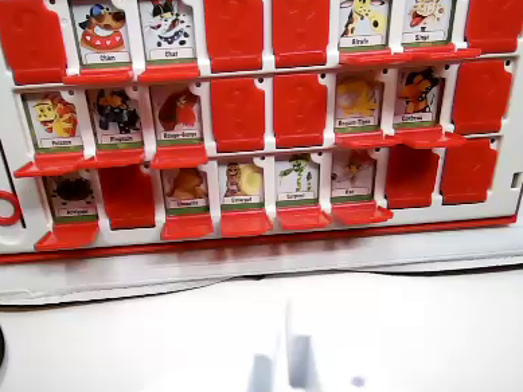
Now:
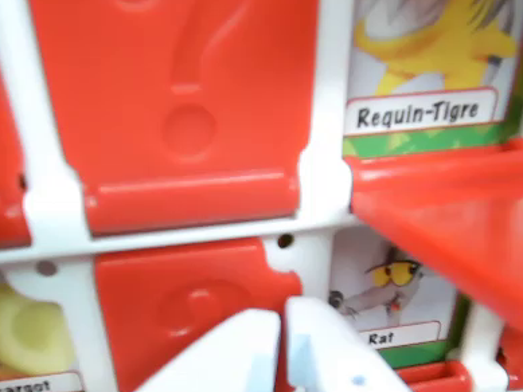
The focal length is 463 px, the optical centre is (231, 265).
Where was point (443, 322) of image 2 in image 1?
[369, 188]
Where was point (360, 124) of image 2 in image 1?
[339, 125]
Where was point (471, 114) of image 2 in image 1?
[368, 123]
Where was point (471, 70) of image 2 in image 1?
[366, 112]
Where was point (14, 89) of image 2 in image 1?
[267, 116]
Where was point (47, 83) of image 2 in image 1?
[273, 115]
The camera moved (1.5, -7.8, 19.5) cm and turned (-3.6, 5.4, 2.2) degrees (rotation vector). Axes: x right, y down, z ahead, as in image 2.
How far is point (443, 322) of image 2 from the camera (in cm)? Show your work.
Match in image 1: (369, 188)
Lens distortion: small
Corrected for the turn = (369, 188) rotated by (3.6, -5.4, -2.2) degrees = (321, 155)
Parallax in y = 155 − 322 = -167 px
Pixels from centre = 155 − 265 = -110 px
Depth = (focal length × move down − pixels from centre × move ahead) ÷ parallax = (463 × (-7.8) − (-110) × 19.5) ÷ (-167) = (-3611.4 − (-2145)) ÷ (-167) = -1466.4 ÷ (-167) = 8.8 cm
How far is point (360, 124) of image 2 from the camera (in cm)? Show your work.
Match in image 1: (339, 125)
Lens distortion: small
Corrected for the turn = (339, 125) rotated by (3.6, -5.4, -2.2) degrees = (290, 92)
Parallax in x = 290 − 360 = -70 px
Pixels from centre = 290 − 231 = 59 px
Depth = (focal length × move right − pixels from centre × move ahead) ÷ parallax = (463 × 1.5 − 59 × 19.5) ÷ (-70) = (694.5 − 1150.5) ÷ (-70) = -456 ÷ (-70) = 6.5 cm
